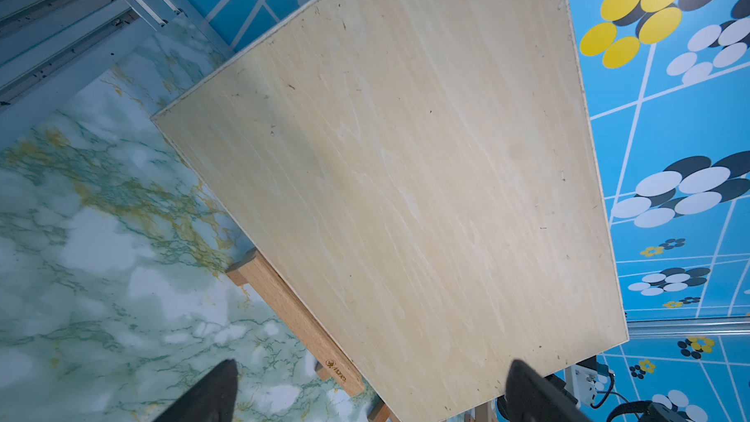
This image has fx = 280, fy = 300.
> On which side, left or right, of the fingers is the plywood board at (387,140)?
right
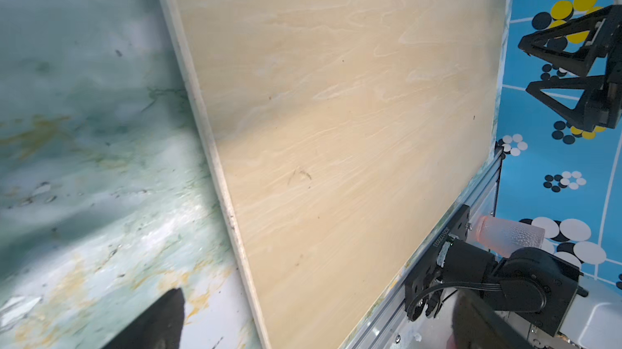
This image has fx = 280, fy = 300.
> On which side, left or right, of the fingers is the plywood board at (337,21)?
right
